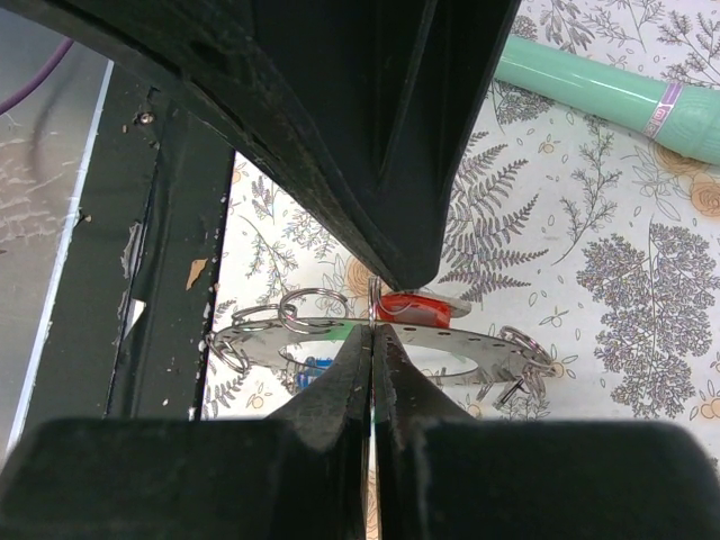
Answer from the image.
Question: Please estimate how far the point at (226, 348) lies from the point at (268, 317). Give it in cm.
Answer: Roughly 3.5 centimeters.

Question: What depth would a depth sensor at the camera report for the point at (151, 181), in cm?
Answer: Roughly 39.0 centimeters.

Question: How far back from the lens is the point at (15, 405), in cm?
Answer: Roughly 34.2 centimeters.

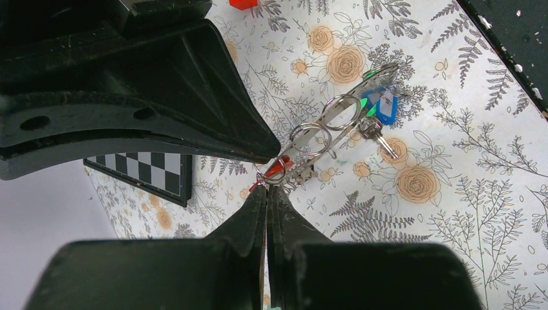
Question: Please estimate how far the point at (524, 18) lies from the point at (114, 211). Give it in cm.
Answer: Roughly 71.0 centimeters.

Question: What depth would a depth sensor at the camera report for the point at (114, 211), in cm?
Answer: Roughly 60.2 centimeters.

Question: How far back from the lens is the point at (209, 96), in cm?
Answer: Roughly 13.5 centimeters.

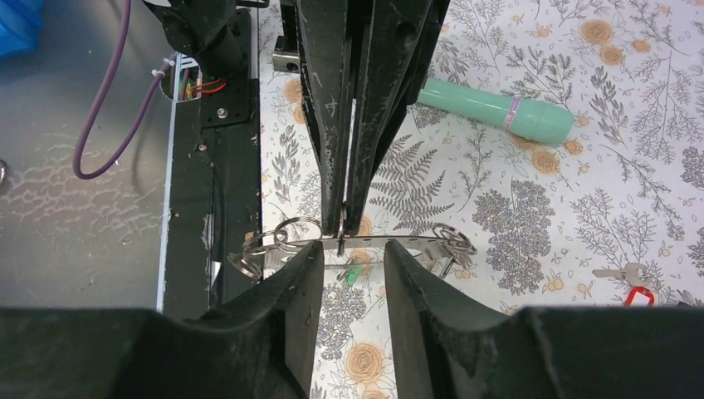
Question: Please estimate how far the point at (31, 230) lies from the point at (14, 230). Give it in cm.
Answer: Roughly 2.5 centimeters.

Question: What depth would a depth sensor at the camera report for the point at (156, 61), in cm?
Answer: Roughly 54.6 centimeters.

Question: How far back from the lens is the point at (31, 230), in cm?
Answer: Roughly 48.2 centimeters.

